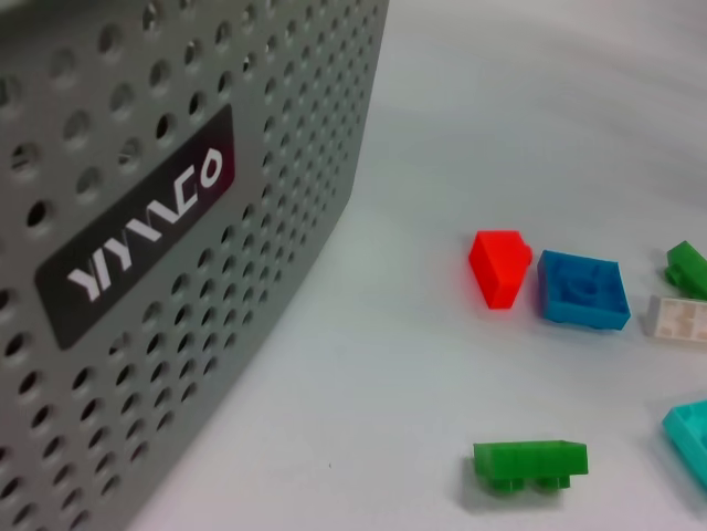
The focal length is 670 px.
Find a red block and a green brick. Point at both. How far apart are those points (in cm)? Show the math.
Red block: at (499, 259), depth ≈ 27.6 cm
Green brick: at (506, 465), depth ≈ 20.8 cm
Offset across the image ≈ 6.6 cm
Depth offset = 27.6 - 20.8 = 6.8 cm
Total distance = sqrt(offset across the image^2 + depth offset^2) = sqrt(6.6^2 + 6.8^2) = 9.5 cm
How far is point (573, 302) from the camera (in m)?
0.27
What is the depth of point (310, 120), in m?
0.20
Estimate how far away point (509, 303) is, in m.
0.28
